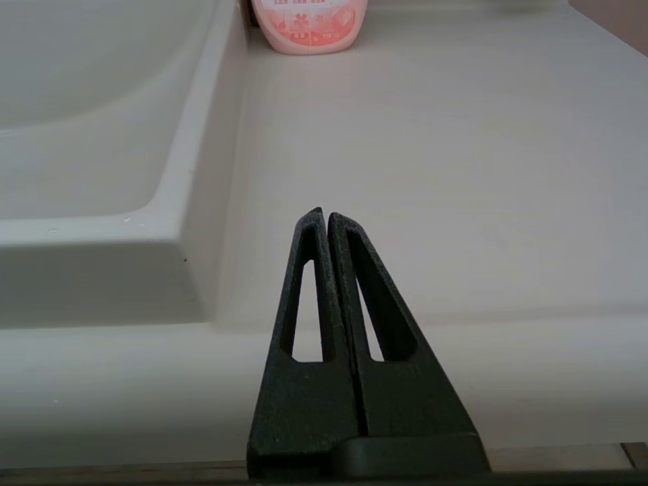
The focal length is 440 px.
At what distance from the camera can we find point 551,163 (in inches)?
11.75

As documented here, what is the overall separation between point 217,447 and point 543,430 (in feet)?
0.49

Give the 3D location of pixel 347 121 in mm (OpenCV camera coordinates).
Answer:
(17, -93, 332)

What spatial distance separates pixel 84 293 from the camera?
7.12 inches

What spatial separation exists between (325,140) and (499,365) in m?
0.19

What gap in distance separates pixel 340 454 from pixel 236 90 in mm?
316

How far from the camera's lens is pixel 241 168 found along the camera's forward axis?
29.3 cm

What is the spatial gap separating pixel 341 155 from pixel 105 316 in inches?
7.23

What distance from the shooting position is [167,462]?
20.0cm

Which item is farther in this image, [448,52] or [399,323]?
[448,52]

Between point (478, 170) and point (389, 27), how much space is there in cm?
23.6

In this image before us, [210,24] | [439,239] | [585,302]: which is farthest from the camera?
[210,24]

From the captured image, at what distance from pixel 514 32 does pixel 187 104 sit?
0.35 metres

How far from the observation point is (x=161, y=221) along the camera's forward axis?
0.571 ft

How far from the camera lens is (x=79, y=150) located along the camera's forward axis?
38.7 centimetres

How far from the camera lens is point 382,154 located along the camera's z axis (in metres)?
0.30

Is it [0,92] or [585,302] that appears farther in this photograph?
[0,92]

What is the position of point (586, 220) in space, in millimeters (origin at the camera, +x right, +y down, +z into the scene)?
(153, -13, 262)

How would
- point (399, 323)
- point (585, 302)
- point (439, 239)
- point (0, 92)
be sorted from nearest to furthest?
point (399, 323) < point (585, 302) < point (439, 239) < point (0, 92)

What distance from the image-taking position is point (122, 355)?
0.19 meters

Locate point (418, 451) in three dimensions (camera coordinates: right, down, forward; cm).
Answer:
(1.4, 3.1, 6.4)

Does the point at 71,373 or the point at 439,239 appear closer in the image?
the point at 71,373

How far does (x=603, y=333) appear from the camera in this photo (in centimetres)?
20.3
